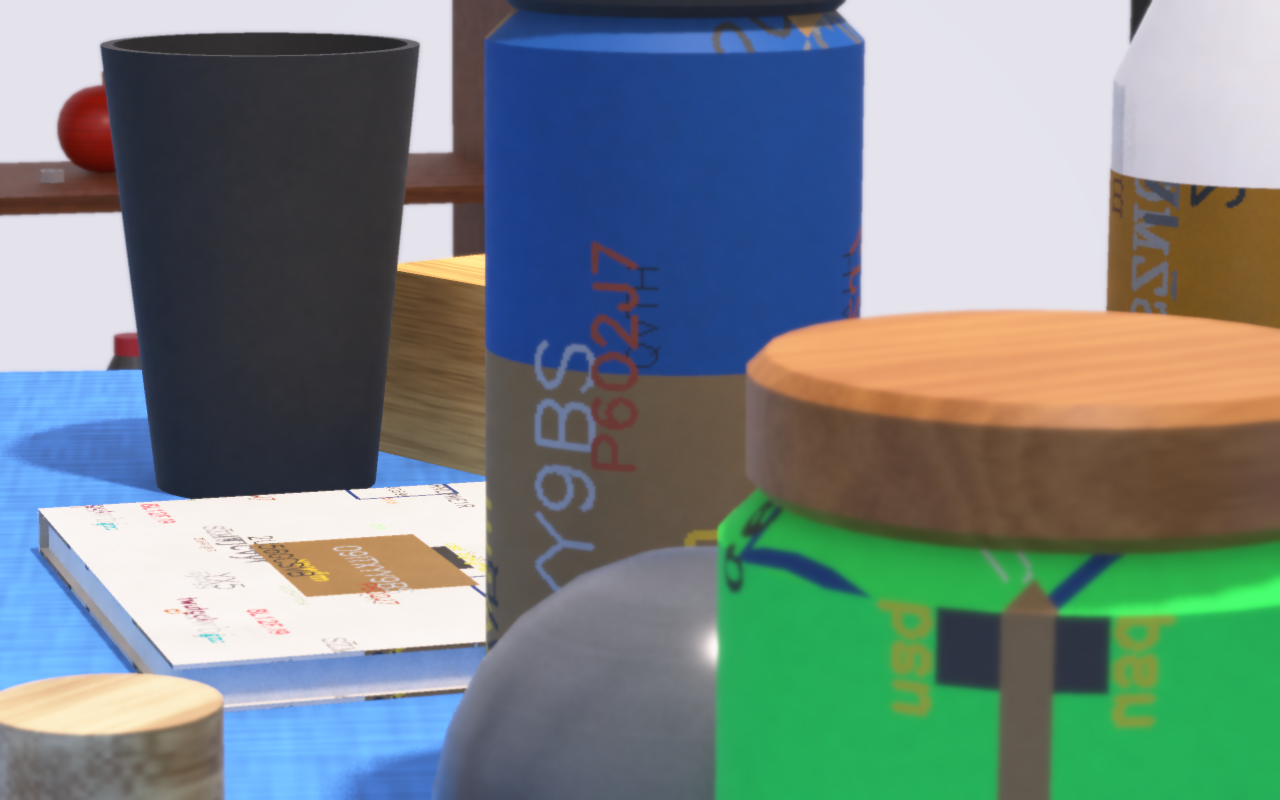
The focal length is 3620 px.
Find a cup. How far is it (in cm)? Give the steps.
Position in the image: (262, 249)
Edges: (129, 269), (398, 254)
Apparent size = √((398 − 129)² + (269 − 254)²) = 269 px
Real size ≈ 6.5 cm
Distance = focal length × real size ÷ apparent size = 3620 × 6.5 ÷ 269 = 87.5 cm
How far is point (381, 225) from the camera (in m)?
0.869
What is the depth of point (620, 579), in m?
0.473
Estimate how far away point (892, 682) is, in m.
0.360
